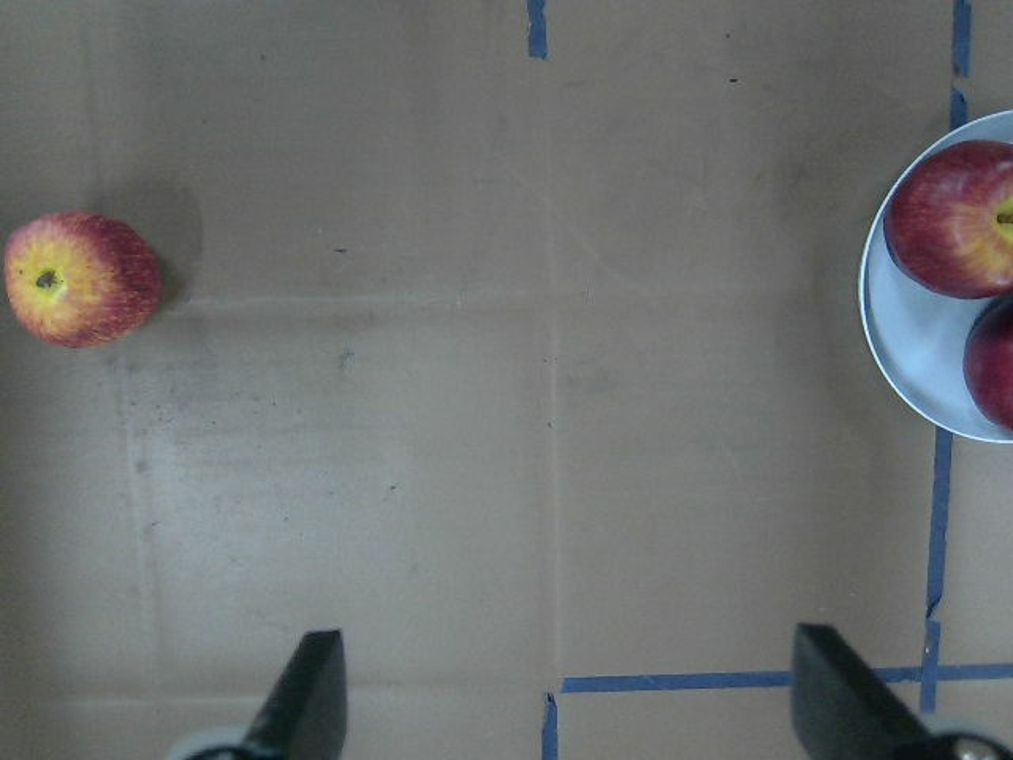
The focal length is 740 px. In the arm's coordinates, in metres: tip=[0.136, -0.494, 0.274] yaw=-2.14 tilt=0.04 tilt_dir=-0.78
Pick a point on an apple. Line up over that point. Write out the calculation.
Apple: pixel (83, 277)
Spot straight below the gripper: (530, 449)
Offset right in the picture ~ -0.219 m
Offset up in the picture ~ 0.100 m
Picture right, in the arm's axes = (cos(yaw), sin(yaw)) = (cos(-2.14), sin(-2.14)) = (-0.539, -0.842)
Picture up, in the arm's axes = (-sin(yaw), cos(yaw)) = (0.842, -0.539)
Move = offset right * picture right + offset up * picture up = -0.219 * (-0.539, -0.842) + 0.100 * (0.842, -0.539) = (0.202, 0.130) m
Goal = tip + move = (0.136, -0.494) + (0.202, 0.130) = (0.338, -0.364) m
Distance to move = sqrt(0.202**2 + 0.130**2) = 0.240 m
Lined up before the move (within 0.02 m)? 0.240 >= 0.02, so no
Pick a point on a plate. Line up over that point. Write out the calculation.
Plate: pixel (915, 325)
Spot straight below the gripper: (530, 449)
Offset right in the picture ~ 0.218 m
Offset up in the picture ~ 0.069 m
Picture right, in the arm's axes = (cos(yaw), sin(yaw)) = (cos(-2.14), sin(-2.14)) = (-0.539, -0.842)
Picture up, in the arm's axes = (-sin(yaw), cos(yaw)) = (0.842, -0.539)
Move = offset right * picture right + offset up * picture up = 0.218 * (-0.539, -0.842) + 0.069 * (0.842, -0.539) = (-0.059, -0.221) m
Goal = tip + move = (0.136, -0.494) + (-0.059, -0.221) = (0.077, -0.715) m
Distance to move = sqrt((-0.059)**2 + (-0.221)**2) = 0.229 m
Lined up before the move (within 0.02 m)? 0.229 >= 0.02, so no
